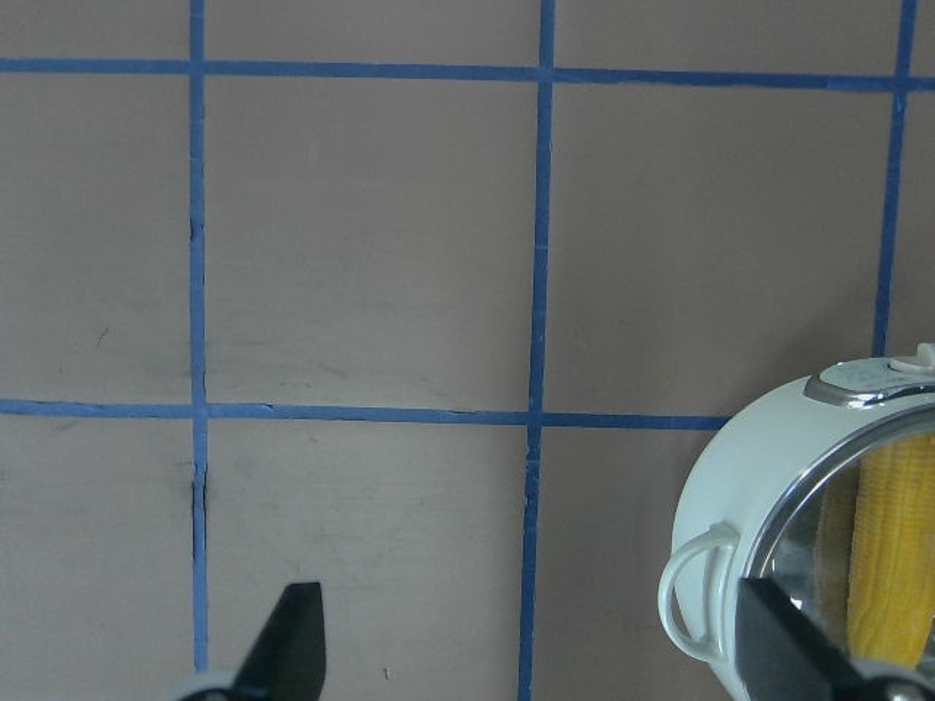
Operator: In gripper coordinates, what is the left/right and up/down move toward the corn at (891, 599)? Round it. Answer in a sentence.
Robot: Move the gripper 9 inches to the right and 4 inches down.
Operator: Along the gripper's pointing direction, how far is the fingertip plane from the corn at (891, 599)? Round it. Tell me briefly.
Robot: About 9 inches.
